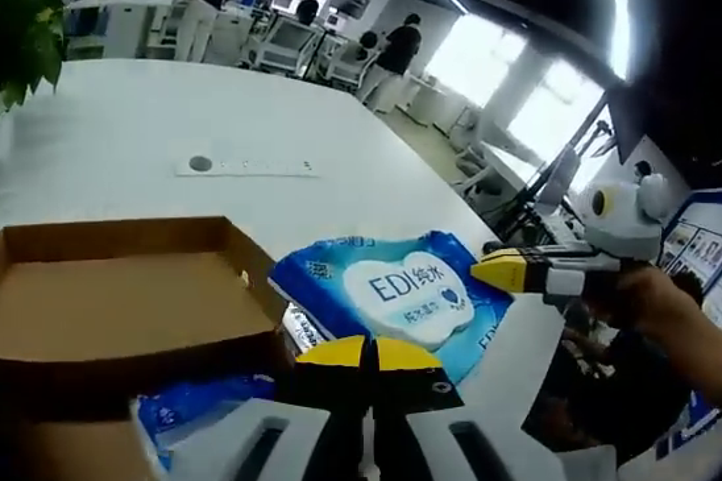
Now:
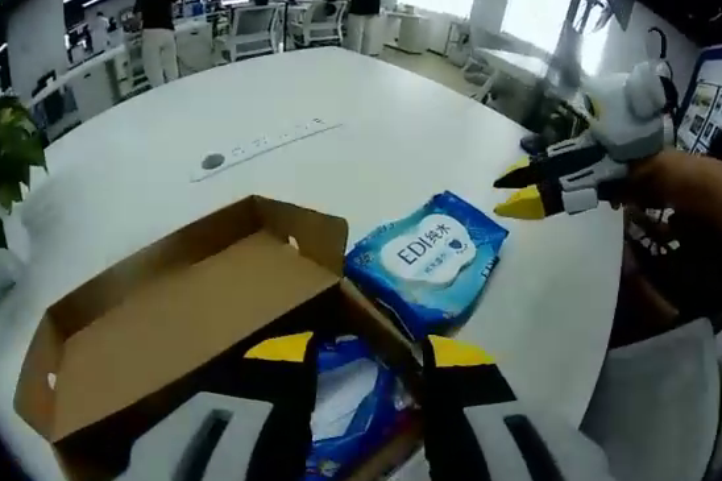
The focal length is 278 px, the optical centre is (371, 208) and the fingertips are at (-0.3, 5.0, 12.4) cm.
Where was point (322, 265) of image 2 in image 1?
[263, 311]
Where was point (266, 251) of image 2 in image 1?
[219, 275]
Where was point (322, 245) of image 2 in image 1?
[268, 293]
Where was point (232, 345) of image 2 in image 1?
[155, 353]
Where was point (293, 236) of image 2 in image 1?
[246, 272]
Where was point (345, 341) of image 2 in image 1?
[262, 380]
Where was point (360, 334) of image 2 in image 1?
[276, 379]
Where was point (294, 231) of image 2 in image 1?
[248, 268]
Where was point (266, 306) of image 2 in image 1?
[201, 328]
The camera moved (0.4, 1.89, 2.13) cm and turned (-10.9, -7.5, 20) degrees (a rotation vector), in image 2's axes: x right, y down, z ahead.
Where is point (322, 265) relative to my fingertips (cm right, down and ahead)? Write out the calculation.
In image 1: (263, 311)
Lens distortion: too large to triangulate
Depth by eye ≈ 19.6 cm
Right of the camera ≈ -3.6 cm
Down from the camera ≈ 4.2 cm
Offset = (right, down, depth) - fingertips = (-3.6, 4.2, 19.6) - (-0.3, 5.0, 12.4) = (-3.3, -0.8, 7.2) cm
Would the fingertips close on that exact spot? no
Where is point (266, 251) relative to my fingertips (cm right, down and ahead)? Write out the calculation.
In image 1: (219, 275)
Lens distortion: too large to triangulate
Depth by eye ≈ 23.6 cm
Right of the camera ≈ -9.5 cm
Down from the camera ≈ 3.9 cm
Offset = (right, down, depth) - fingertips = (-9.5, 3.9, 23.6) - (-0.3, 5.0, 12.4) = (-9.2, -1.1, 11.2) cm
Would the fingertips close on that exact spot? no
